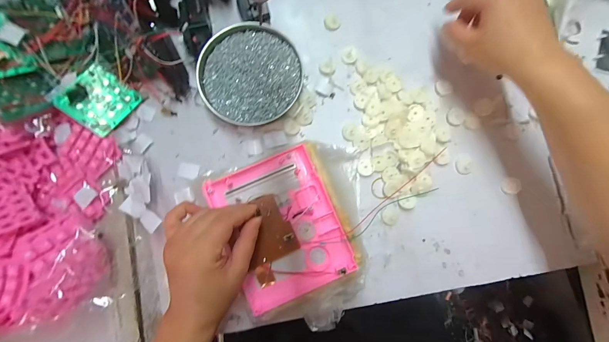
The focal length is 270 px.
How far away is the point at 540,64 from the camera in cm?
26.0

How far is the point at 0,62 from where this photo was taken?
1.009ft

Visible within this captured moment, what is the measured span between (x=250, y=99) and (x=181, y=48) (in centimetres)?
11.6

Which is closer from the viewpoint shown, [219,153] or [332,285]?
[332,285]

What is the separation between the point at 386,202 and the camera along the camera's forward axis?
363 mm

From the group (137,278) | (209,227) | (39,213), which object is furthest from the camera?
(137,278)

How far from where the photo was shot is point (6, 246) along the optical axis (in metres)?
0.283

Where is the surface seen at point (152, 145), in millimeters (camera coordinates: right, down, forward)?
(-206, -35, 373)

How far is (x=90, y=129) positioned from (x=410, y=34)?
1.452 feet

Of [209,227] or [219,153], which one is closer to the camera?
[209,227]

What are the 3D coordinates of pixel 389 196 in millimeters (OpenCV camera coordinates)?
(111, 34, 362)

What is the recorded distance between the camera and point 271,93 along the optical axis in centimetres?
37.3

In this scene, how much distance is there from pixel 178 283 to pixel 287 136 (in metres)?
0.215

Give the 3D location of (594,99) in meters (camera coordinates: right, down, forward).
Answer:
(0.255, -0.063, 0.242)

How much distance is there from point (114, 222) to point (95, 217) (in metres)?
0.021

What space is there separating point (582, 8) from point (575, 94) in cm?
22.3

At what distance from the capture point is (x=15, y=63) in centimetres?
31.9

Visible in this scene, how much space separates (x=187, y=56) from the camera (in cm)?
37.2

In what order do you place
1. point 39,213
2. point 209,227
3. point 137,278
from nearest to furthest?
1. point 209,227
2. point 39,213
3. point 137,278

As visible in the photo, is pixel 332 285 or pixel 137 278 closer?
pixel 332 285

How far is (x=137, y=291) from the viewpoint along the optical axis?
13.94 inches

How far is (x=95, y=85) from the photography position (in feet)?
1.139

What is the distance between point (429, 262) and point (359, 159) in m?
0.164
